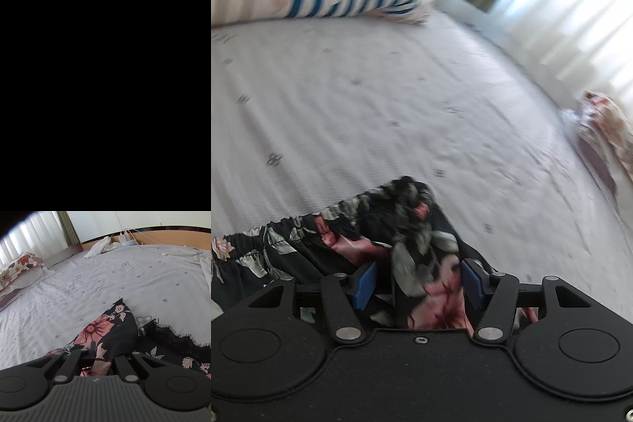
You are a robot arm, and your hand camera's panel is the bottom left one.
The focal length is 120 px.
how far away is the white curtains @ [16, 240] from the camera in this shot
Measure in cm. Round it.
Approx. 100 cm
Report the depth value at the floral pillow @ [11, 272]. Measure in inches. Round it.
Approx. 32 in
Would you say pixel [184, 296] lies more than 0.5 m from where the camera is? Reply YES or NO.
NO
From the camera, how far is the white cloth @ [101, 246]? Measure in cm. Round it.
Approx. 92 cm
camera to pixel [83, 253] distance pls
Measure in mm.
Approx. 1259 mm
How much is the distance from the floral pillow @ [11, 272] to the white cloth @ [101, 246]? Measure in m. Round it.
Approx. 0.86 m
